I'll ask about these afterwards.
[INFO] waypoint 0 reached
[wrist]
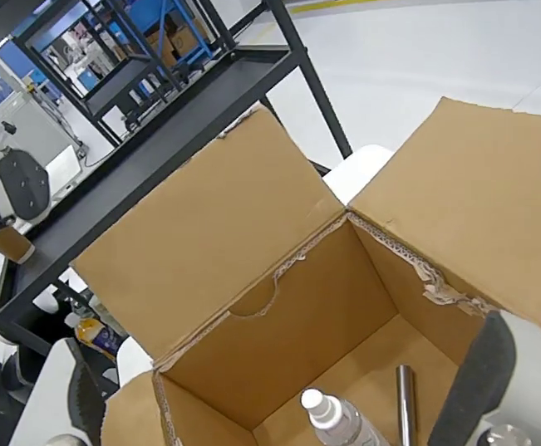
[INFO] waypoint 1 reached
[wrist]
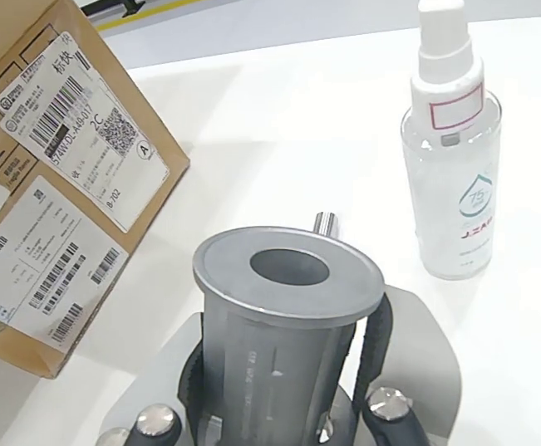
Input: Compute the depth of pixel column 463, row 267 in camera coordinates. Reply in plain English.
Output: The distance between the lens and pixel column 463, row 267 is 214 millimeters.
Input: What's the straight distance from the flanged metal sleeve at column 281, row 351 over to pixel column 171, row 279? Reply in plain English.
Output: Taking depth into account, the flanged metal sleeve at column 281, row 351 and pixel column 171, row 279 are 245 millimeters apart.
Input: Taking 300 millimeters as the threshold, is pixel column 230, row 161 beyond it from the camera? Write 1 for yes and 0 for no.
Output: 1
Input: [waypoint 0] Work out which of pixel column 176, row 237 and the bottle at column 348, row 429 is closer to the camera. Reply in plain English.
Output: Between pixel column 176, row 237 and the bottle at column 348, row 429, the one more in the foreground is the bottle at column 348, row 429.
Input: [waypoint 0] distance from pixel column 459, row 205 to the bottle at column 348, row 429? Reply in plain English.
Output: Taking depth into account, pixel column 459, row 205 and the bottle at column 348, row 429 are 180 millimeters apart.
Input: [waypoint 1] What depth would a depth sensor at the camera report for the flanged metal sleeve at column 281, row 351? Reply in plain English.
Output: The camera's distance to the flanged metal sleeve at column 281, row 351 comes out to 87 millimeters.
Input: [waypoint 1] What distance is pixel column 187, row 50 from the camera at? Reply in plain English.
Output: The distance from the camera to pixel column 187, row 50 is 2240 millimeters.
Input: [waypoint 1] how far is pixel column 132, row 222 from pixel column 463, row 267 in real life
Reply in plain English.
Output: Taking depth into account, pixel column 463, row 267 and pixel column 132, row 222 are 263 millimeters apart.
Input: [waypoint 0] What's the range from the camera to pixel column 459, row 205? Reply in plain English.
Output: From where the picture was taken, pixel column 459, row 205 is about 278 millimeters away.
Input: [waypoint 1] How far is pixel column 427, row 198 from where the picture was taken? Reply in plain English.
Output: Pixel column 427, row 198 lies at roughly 186 millimeters from the camera.
